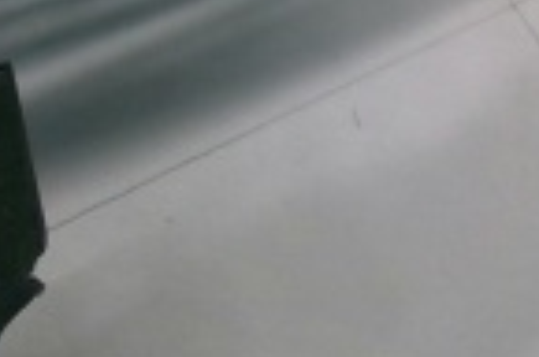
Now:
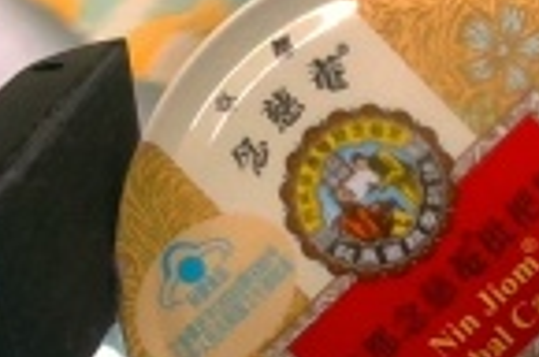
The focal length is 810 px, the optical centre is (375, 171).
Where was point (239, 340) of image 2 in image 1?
out of view
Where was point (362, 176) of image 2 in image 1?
out of view
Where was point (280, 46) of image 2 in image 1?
moved
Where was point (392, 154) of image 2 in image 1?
out of view
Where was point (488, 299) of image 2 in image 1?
out of view
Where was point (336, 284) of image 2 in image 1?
out of view
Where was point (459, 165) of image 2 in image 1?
out of view
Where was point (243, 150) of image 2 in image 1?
out of view
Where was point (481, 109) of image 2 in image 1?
out of view
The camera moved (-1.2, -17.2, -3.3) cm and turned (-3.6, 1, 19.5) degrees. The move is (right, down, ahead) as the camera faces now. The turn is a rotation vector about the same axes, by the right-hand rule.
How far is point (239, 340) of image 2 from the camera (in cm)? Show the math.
In image 1: out of view, so can't triangulate
Estimated depth ~ 7.7 cm
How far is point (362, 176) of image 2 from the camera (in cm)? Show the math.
In image 1: out of view, so can't triangulate
Estimated depth ~ 7.7 cm
